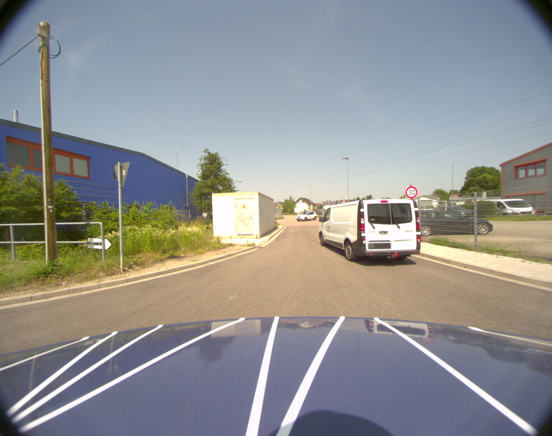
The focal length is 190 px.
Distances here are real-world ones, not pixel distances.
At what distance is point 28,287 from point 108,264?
1.45 metres

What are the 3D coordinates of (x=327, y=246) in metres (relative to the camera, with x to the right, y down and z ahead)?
(2.24, 1.15, 8.56)

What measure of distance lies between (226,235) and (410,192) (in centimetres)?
1026

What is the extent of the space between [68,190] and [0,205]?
5.53m

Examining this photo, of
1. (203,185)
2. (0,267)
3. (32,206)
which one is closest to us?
(0,267)

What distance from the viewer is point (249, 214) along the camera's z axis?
12006mm

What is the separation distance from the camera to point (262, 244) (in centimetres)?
1104

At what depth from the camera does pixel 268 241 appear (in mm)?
12064

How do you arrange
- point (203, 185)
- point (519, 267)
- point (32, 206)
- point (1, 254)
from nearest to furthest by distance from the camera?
point (519, 267)
point (1, 254)
point (32, 206)
point (203, 185)

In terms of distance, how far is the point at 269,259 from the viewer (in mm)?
7656

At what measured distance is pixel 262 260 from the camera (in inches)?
291

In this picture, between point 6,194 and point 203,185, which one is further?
point 203,185

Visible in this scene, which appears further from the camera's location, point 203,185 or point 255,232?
point 203,185

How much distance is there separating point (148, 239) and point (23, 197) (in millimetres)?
6758

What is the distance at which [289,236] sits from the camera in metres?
14.7

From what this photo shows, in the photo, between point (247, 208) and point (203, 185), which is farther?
point (203, 185)

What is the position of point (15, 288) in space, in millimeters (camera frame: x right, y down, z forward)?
(-6003, 1574, 4455)

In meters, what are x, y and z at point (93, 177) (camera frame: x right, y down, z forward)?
(-13.80, -3.23, 14.58)

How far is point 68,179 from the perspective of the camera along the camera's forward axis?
1302 cm

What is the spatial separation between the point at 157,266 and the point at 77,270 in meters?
1.90

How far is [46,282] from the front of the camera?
472 centimetres

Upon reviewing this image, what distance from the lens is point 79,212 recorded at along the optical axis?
455 inches

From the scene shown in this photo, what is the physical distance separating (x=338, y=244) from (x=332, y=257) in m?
0.68
